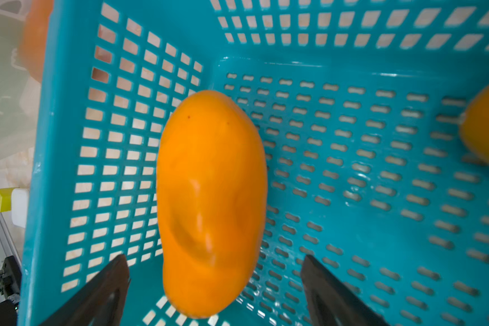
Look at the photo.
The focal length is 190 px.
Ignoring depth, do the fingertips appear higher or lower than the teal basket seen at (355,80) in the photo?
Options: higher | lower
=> lower
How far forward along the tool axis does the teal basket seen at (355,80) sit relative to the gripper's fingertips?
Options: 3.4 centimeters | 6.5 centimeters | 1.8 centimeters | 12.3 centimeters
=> 6.5 centimeters
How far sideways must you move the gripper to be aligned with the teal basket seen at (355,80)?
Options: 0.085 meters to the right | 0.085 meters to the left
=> 0.085 meters to the right
